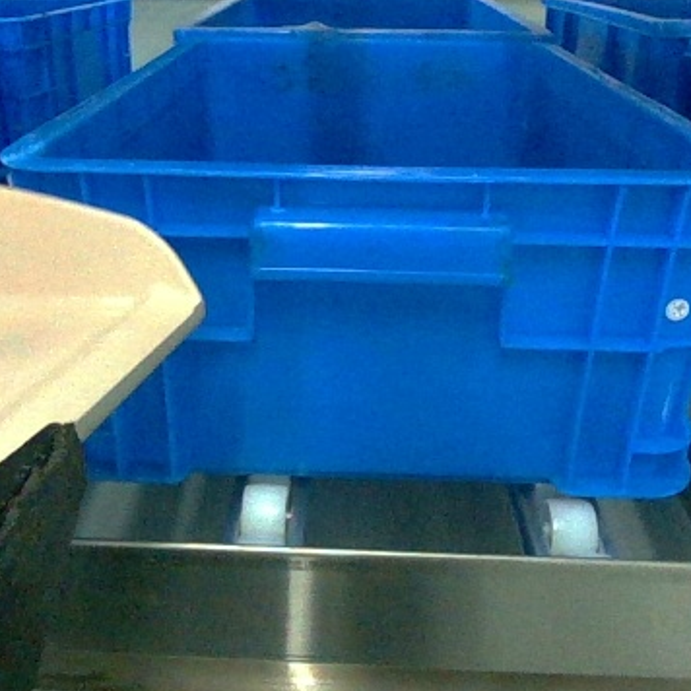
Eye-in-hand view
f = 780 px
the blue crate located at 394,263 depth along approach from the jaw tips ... 19.7 cm
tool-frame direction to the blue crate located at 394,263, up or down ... Down
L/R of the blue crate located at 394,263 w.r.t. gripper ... Right
